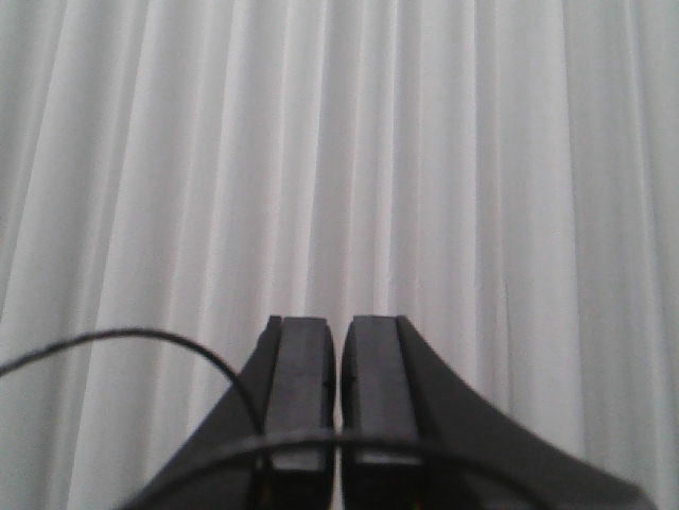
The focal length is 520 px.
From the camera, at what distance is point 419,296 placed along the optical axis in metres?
0.820

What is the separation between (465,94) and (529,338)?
41.5cm

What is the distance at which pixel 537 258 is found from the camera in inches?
32.38

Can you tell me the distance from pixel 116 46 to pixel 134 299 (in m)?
0.453

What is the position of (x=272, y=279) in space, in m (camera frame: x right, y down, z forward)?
(-0.111, 0.079, 0.845)

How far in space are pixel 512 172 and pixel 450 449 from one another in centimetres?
85.1

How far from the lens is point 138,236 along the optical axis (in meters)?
0.865

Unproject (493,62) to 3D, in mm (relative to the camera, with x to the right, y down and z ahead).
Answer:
(266, -292, 905)

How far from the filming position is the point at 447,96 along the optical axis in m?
0.892

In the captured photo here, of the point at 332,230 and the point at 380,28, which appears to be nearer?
the point at 332,230

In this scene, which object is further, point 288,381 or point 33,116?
point 33,116

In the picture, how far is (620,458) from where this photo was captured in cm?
77.5

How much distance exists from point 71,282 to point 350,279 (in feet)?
1.517

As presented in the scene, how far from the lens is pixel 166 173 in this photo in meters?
0.887

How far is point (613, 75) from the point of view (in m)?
0.890

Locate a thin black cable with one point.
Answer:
(129, 333)

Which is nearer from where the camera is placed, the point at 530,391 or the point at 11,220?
the point at 530,391

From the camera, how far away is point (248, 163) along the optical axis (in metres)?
0.880
